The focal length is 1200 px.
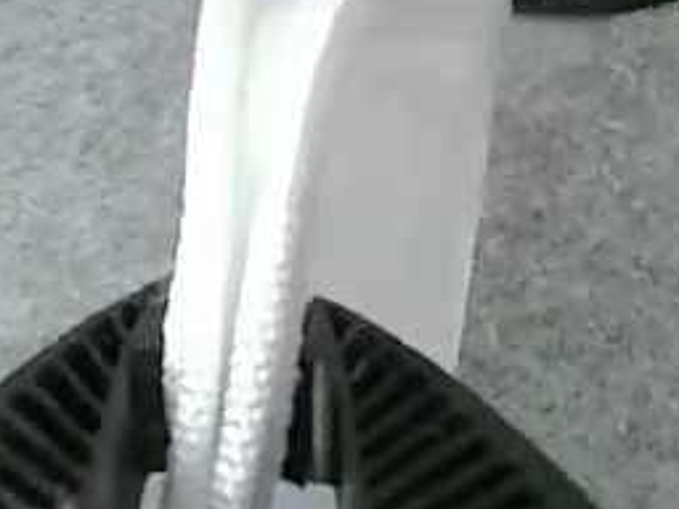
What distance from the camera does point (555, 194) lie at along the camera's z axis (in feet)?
1.35

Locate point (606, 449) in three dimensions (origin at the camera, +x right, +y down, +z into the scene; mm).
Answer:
(75, 55, 355)

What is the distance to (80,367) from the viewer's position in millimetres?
118

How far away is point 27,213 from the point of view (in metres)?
0.45

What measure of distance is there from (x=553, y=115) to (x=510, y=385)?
4.31 inches

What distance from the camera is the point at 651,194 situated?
404mm

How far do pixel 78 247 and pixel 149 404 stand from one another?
12.70 inches

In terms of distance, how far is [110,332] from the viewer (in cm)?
12.3

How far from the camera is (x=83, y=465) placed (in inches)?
4.12

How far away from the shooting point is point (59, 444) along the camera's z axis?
107 mm

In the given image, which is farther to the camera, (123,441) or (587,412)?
(587,412)

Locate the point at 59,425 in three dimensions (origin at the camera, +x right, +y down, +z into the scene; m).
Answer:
(-0.025, 0.015, 0.107)

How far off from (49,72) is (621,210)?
23.7 centimetres

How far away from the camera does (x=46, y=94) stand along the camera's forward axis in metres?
0.48

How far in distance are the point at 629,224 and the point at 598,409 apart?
2.69 inches

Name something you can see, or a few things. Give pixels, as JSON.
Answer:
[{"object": "pouch", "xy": [351, 136]}]
